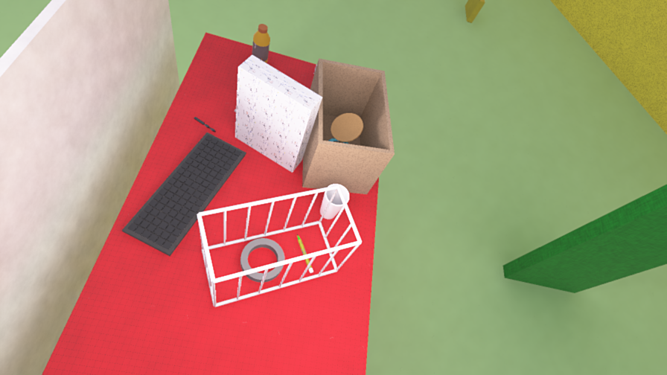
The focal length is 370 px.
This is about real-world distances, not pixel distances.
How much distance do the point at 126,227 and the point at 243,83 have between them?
1.478 feet

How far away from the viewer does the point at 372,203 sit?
1134mm

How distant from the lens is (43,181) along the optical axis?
2.636ft

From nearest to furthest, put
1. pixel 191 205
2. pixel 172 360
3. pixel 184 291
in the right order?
pixel 172 360 < pixel 184 291 < pixel 191 205

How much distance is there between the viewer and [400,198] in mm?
2132

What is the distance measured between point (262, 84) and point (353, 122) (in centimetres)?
32.0

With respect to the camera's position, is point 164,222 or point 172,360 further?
point 164,222

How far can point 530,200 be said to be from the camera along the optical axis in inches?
93.65

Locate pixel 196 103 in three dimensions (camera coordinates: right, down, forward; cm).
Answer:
(-42.1, -26.0, 115.3)

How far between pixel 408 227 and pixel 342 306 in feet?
3.817

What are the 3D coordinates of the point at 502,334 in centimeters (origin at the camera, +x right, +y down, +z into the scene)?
(84.6, 73.8, 187.8)

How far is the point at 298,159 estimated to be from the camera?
108.3cm

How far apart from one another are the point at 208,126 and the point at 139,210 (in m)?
0.318

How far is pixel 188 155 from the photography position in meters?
1.043

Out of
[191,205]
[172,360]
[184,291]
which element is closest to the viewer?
[172,360]

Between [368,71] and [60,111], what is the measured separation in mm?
768

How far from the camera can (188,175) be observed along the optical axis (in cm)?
100.9

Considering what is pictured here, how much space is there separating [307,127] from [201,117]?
1.259ft

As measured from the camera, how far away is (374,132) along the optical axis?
1.101 metres

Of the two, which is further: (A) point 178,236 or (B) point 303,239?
(B) point 303,239

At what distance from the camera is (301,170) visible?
112.9 centimetres

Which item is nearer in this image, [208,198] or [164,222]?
[164,222]

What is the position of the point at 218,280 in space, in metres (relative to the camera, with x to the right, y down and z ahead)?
(-0.217, 0.176, 0.707)
